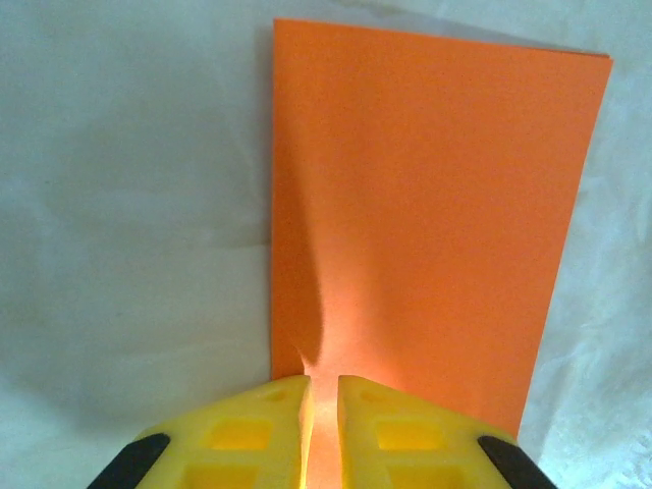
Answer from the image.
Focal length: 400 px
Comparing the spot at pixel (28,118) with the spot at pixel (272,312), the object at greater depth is the spot at pixel (272,312).
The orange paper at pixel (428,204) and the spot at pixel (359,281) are 0.024 metres apart.
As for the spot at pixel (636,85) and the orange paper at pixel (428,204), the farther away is the spot at pixel (636,85).
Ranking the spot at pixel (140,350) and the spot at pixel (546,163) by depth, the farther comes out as the spot at pixel (546,163).
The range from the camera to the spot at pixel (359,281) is 0.090 metres.
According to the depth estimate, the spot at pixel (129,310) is 0.068 metres from the camera.
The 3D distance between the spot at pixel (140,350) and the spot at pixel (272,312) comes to 0.025 metres.
